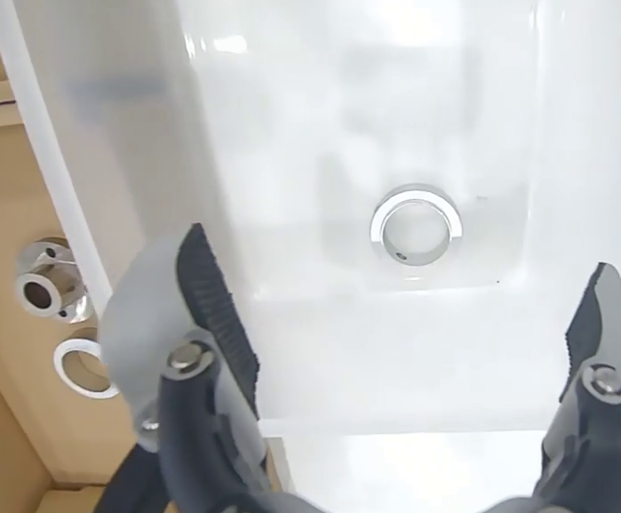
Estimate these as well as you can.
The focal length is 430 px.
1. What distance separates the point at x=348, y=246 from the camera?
Approximately 245 millimetres.
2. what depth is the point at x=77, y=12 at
Approximately 163 millimetres.
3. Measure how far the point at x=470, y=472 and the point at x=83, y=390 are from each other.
Approximately 284 millimetres.
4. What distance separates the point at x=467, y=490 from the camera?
Approximately 309 millimetres.
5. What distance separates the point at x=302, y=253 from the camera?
Approximately 253 millimetres.
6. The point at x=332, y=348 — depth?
Approximately 275 millimetres.
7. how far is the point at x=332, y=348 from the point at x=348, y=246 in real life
Approximately 71 millimetres.
